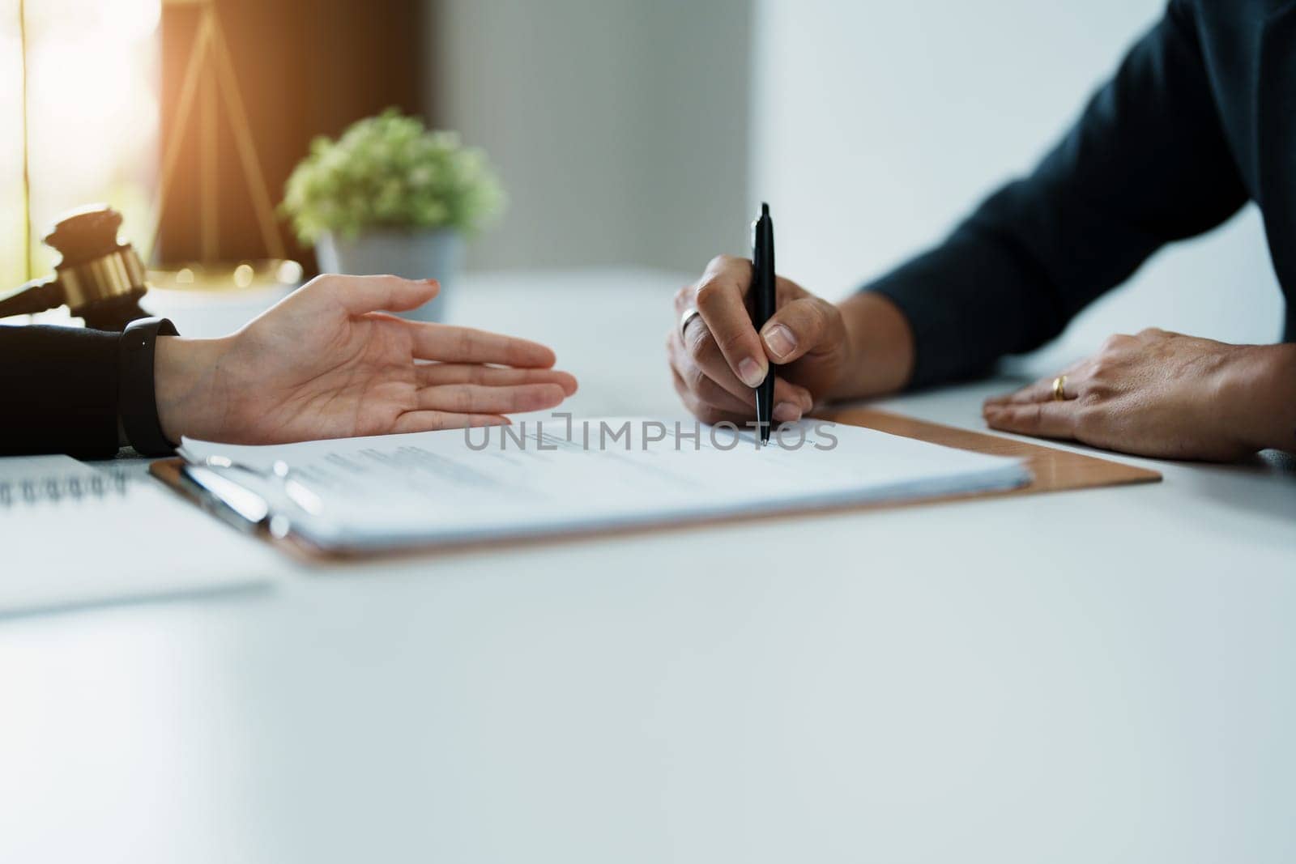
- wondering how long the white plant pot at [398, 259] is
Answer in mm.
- Around 88 mm long.
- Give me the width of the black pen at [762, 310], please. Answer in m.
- That'd be about 0.009 m.
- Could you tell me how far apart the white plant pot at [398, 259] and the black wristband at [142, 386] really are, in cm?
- Just about 36.6 cm.
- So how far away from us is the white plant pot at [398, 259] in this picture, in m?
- It's about 1.082 m away.
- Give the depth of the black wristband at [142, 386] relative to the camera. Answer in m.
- Close to 0.731 m.
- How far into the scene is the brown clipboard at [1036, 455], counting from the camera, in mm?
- Depth: 735 mm.
